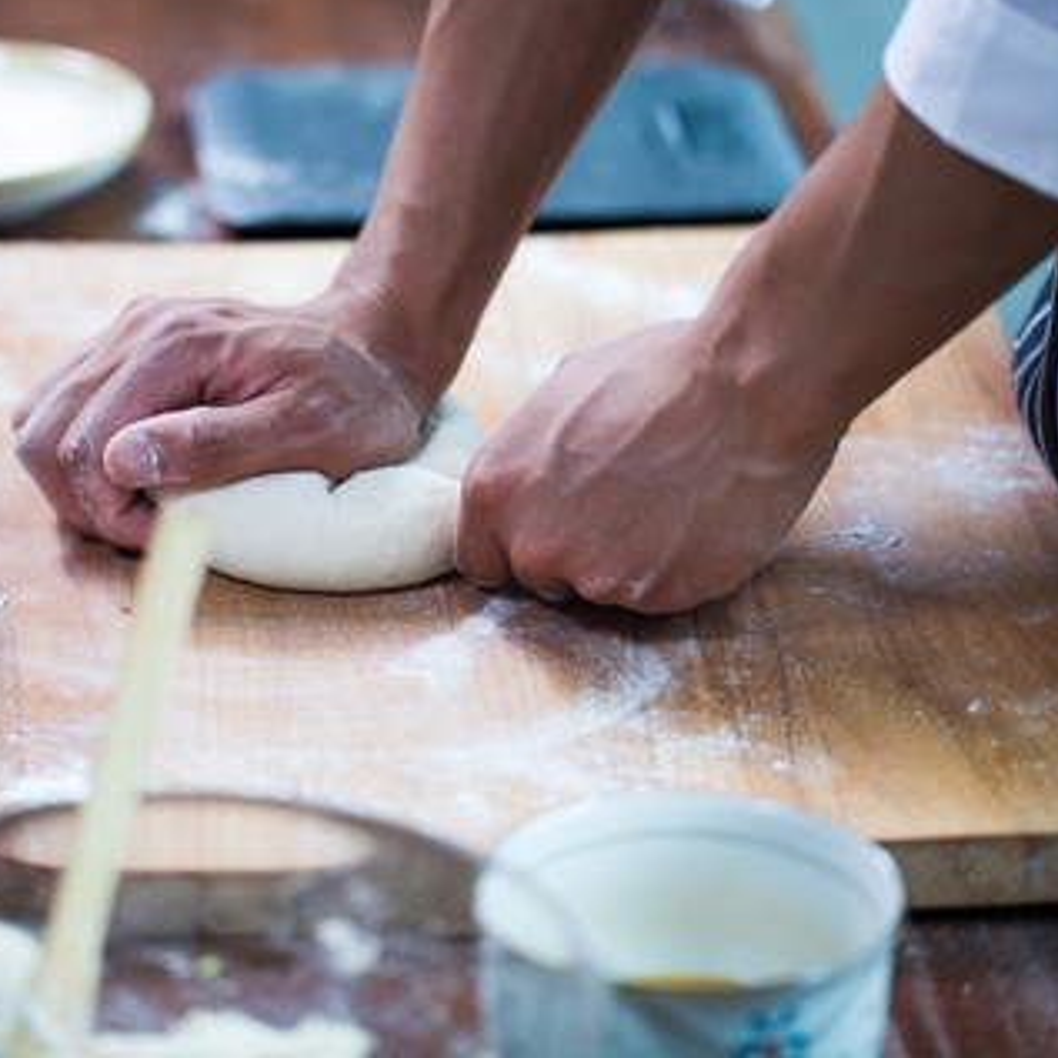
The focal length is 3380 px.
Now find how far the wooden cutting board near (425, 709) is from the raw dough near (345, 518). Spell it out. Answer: eighty millimetres
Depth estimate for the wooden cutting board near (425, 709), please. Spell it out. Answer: nine hundred ninety-four millimetres
